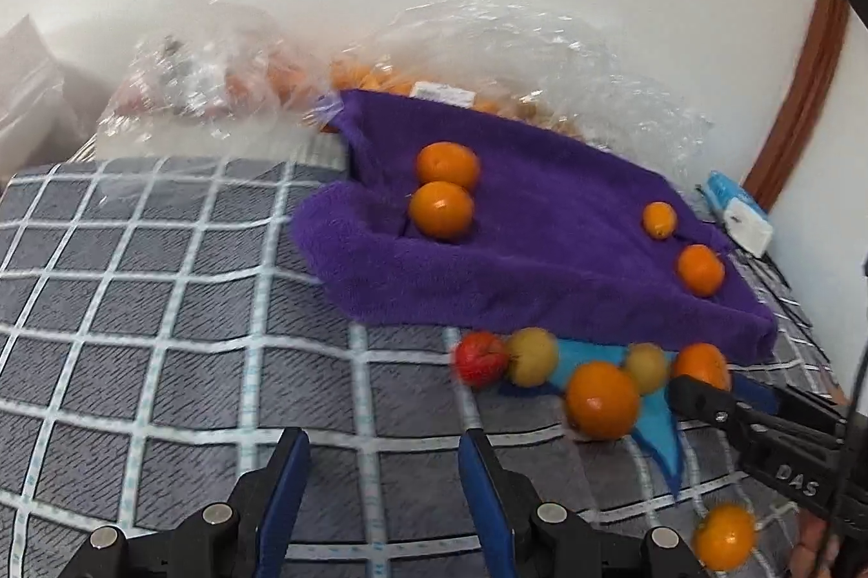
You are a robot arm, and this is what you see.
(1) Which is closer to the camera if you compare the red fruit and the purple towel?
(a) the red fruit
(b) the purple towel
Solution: a
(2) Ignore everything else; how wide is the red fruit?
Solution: 23 mm.
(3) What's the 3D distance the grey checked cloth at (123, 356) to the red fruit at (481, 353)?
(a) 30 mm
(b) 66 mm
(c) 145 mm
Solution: c
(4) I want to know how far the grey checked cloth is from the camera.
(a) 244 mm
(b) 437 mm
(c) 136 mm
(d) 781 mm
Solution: c
